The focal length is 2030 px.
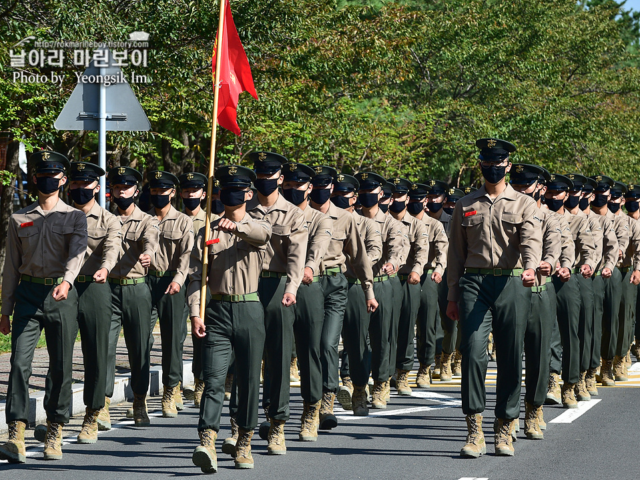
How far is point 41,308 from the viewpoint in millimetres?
15434

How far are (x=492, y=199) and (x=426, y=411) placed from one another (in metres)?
4.65

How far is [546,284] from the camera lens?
16934mm

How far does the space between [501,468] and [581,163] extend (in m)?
52.2

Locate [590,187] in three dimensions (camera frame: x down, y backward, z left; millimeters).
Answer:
(-605, -23526, -3140)

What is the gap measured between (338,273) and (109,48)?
6991 millimetres

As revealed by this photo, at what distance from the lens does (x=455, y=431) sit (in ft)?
59.1

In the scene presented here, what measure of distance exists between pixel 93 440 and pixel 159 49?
12120mm

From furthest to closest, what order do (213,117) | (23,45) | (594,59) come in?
(594,59) > (23,45) > (213,117)

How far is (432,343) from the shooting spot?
24216 millimetres

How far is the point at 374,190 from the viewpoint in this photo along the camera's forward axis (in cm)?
2159

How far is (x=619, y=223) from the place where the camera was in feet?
83.3

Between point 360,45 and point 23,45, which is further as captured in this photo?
point 360,45

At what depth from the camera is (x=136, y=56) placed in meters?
27.7

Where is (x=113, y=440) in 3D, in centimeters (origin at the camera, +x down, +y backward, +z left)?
(168, -1696, 173)

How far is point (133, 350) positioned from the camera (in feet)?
60.9

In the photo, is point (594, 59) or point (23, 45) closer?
point (23, 45)

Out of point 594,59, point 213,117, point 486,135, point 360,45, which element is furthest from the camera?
point 594,59

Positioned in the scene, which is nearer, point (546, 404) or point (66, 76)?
point (546, 404)

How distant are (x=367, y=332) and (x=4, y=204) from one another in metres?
24.3

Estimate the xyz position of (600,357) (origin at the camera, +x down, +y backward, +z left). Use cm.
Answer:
(134, -2309, -320)

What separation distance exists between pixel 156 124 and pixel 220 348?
22983 millimetres

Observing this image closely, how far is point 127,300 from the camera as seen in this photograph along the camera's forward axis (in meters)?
18.5
